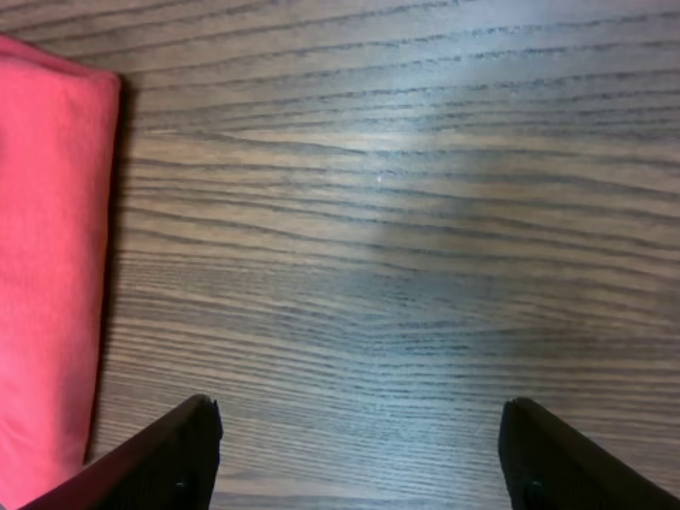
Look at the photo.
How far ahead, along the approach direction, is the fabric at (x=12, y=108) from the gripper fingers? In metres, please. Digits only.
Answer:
0.107
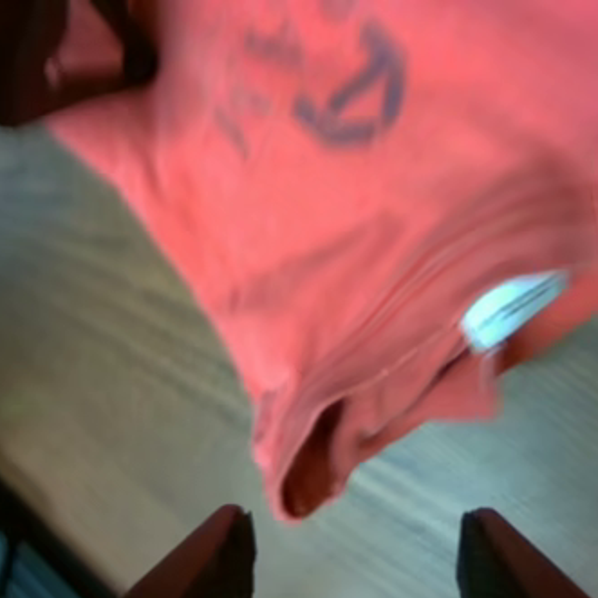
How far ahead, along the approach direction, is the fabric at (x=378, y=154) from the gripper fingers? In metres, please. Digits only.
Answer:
0.141
